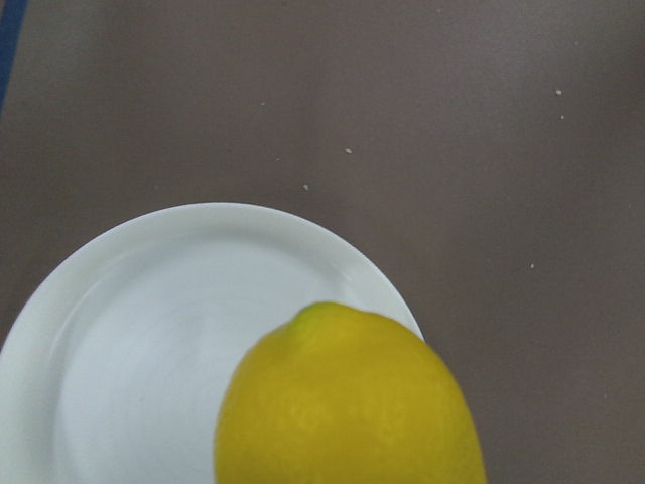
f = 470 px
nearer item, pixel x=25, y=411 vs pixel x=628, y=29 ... pixel x=25, y=411
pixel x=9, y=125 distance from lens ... 21.4 centimetres
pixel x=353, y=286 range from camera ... 21.5 centimetres
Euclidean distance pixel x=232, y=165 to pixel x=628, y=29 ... 22.5 centimetres
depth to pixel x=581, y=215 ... 24.2 centimetres
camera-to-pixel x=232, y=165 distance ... 22.5 centimetres
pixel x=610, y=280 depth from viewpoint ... 24.2 centimetres
